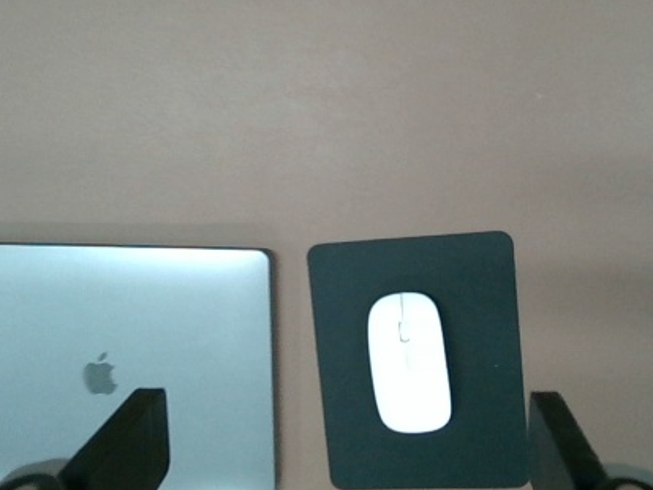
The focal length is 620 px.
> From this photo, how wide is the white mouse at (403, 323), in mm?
57
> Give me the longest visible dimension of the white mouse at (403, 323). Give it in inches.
4.4
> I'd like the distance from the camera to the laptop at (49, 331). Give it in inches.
20.4
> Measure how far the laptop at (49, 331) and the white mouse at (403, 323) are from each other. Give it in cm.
30.5
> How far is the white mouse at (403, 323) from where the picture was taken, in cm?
47.0
